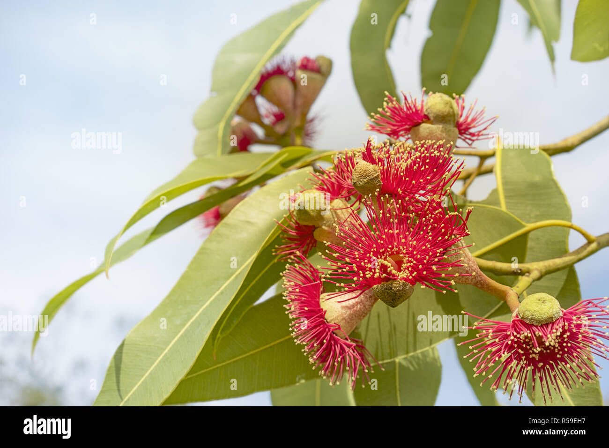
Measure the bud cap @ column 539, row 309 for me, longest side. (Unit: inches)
0.6 inches
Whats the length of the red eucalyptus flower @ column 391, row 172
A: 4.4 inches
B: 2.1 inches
B
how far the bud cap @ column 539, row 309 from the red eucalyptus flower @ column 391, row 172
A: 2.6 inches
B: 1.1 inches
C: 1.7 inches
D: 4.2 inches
A
